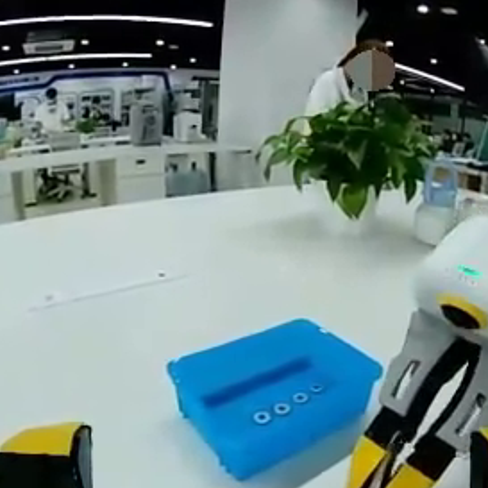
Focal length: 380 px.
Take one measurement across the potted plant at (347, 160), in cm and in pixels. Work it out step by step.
Physical size ≈ 31.7 cm
Endpoints: (293, 181), (422, 132)
Size in pixels = sqrt((422 - 293)^2 + (181 - 132)^2) = 138 px
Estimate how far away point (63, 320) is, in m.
0.454
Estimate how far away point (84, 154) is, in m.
2.500
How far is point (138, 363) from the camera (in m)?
0.392
